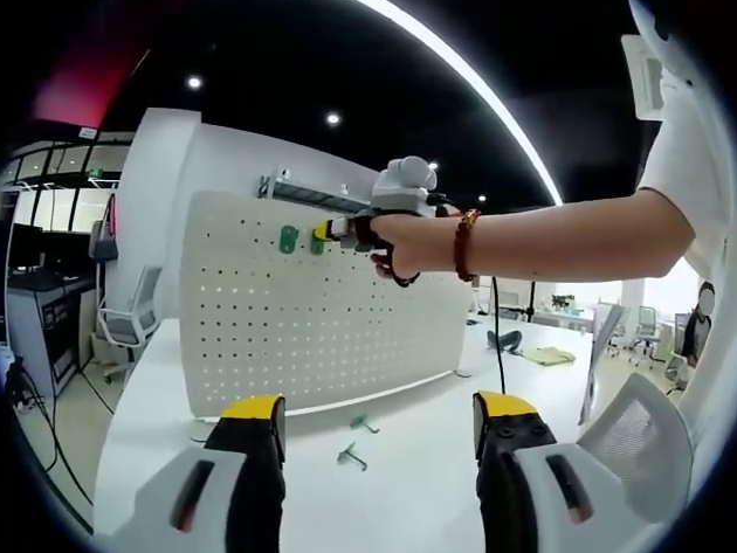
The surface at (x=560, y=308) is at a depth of 3.11 m.
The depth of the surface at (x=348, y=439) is 0.35 m.
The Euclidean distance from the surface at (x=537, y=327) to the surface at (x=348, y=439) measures 1.80 m.
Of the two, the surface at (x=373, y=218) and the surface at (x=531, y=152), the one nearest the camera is the surface at (x=373, y=218).
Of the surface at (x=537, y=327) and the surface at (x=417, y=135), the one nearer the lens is the surface at (x=537, y=327).
